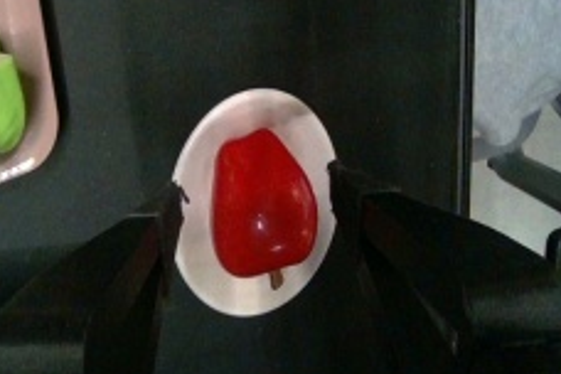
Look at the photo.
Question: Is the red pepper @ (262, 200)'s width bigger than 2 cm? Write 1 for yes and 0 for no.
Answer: 1

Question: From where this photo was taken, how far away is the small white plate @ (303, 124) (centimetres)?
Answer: Looks like 21.1 cm.

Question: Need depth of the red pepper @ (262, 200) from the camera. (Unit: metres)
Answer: 0.172 m or so.

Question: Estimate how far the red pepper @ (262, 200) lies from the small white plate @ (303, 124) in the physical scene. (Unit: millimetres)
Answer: About 53 mm, straight-line.

